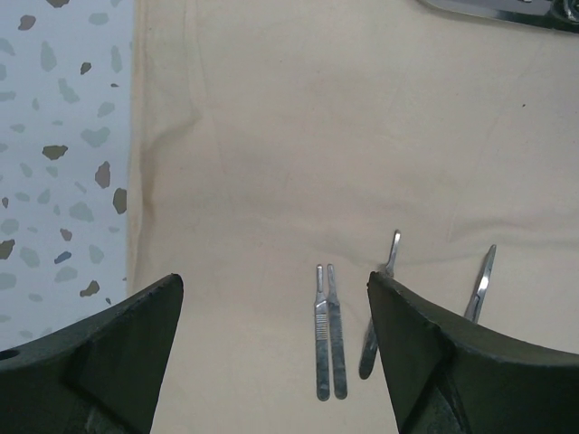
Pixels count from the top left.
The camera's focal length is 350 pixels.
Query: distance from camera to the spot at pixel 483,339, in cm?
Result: 7.9 cm, roughly.
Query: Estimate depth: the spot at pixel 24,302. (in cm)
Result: Depth: 29.2 cm.
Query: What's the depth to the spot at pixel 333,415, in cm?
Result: It's roughly 31.4 cm from the lens.
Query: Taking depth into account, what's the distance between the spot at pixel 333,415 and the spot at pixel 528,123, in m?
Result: Close to 0.291 m.
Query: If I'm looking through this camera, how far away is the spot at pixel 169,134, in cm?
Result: Its depth is about 26.3 cm.
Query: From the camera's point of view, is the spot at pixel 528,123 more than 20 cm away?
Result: Yes.
